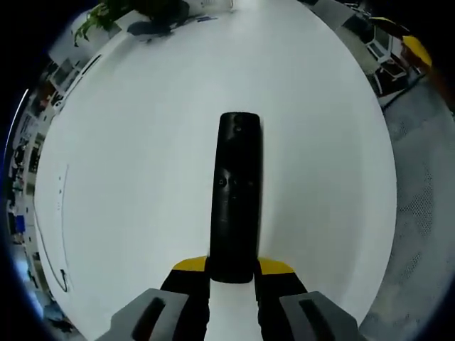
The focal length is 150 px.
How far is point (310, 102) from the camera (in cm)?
14.7
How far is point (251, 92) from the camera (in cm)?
15.2
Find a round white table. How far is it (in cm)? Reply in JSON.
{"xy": [142, 142], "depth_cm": 14.9}
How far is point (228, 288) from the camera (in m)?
0.121
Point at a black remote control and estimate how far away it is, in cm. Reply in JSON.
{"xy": [237, 195], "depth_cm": 12.2}
